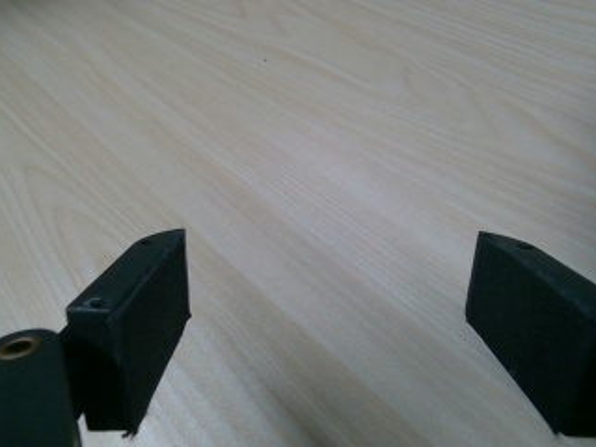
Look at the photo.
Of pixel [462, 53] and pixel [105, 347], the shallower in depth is pixel [105, 347].
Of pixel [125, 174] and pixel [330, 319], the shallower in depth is pixel [330, 319].
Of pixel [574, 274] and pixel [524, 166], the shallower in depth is pixel [574, 274].
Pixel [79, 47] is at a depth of 270 millimetres.
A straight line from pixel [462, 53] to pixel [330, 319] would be 172 millimetres long.
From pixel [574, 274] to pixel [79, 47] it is 308 millimetres.
